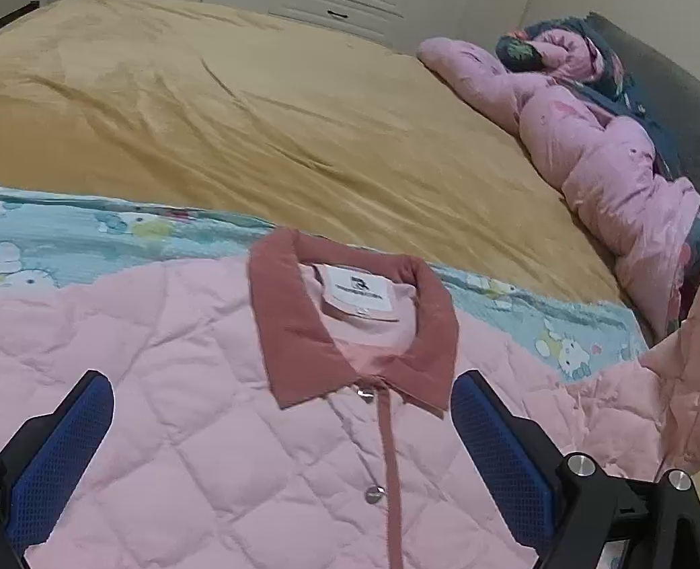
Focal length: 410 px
Estimate depth: the spot at pixel (432, 4). It's roughly 210.3 centimetres from the lens.
how far away is the spot at pixel (193, 190) from the camera in this shot The camera is 47.7 centimetres from the spot at pixel (193, 190).
Estimate how far from the lens the spot at pixel (43, 498) is. I'd say 5.9 centimetres.
Which one is closer to the lens, the spot at pixel (355, 46) or the spot at pixel (87, 485), in this image? The spot at pixel (87, 485).
How much more distant than the spot at pixel (481, 205) is the spot at pixel (115, 3)? I'd say 18.4 centimetres.
